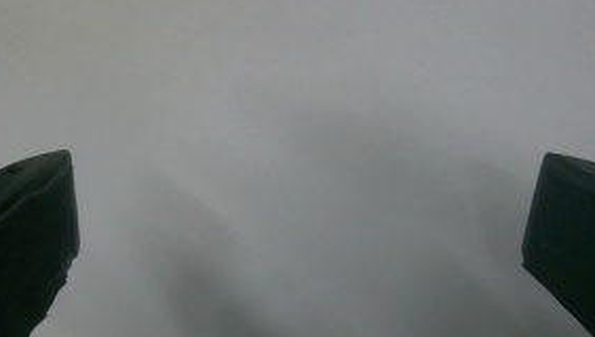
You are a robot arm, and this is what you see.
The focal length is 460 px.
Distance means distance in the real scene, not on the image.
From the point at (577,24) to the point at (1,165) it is 8.1 inches.
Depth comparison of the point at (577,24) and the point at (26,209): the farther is the point at (577,24).
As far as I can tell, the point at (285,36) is 6.8 inches from the camera.
